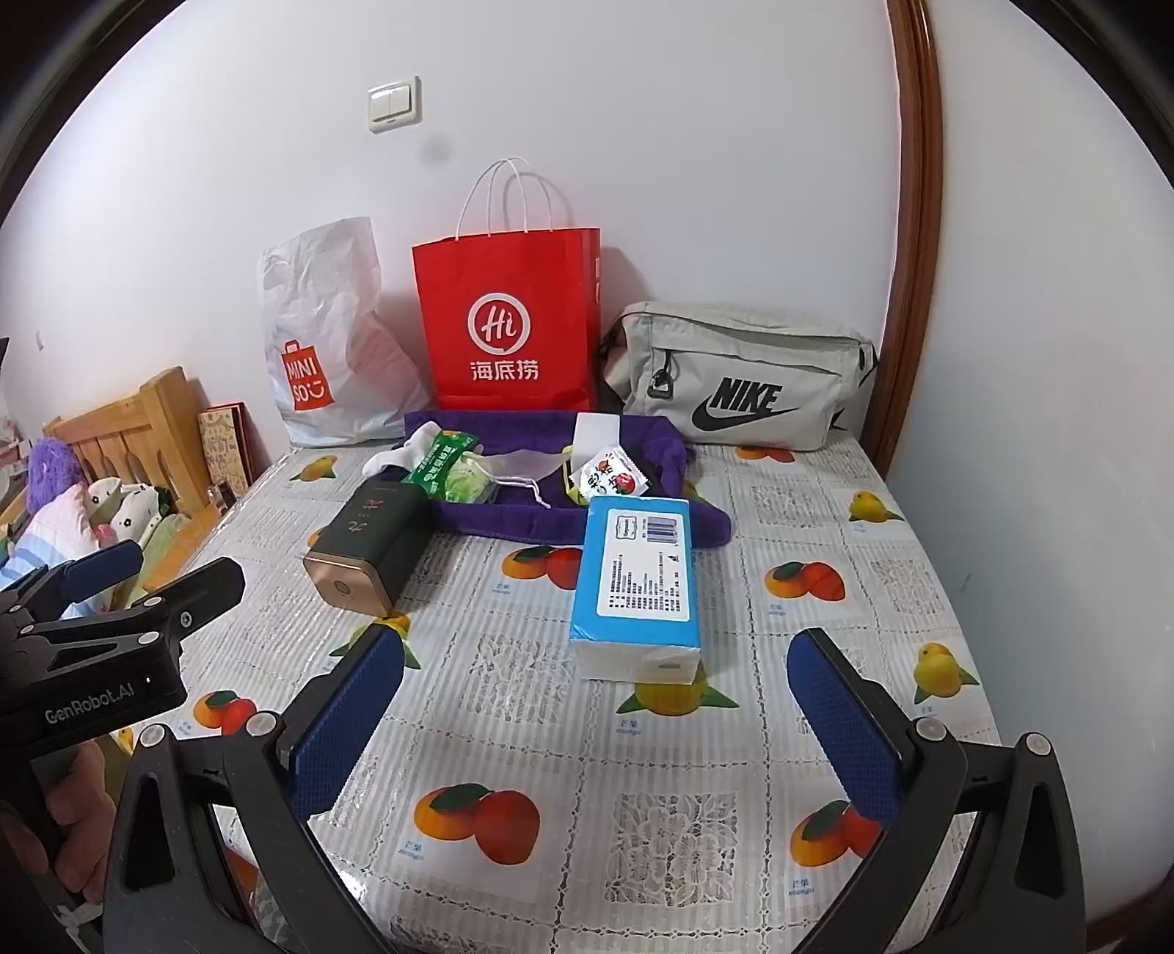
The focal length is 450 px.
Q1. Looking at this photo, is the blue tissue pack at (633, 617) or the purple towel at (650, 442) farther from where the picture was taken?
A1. the purple towel

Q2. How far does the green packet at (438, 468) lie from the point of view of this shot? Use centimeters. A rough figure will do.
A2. 48 centimeters

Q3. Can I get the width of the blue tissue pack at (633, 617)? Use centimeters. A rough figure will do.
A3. 9 centimeters

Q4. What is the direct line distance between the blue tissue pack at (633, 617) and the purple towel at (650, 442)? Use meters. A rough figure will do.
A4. 0.28 meters

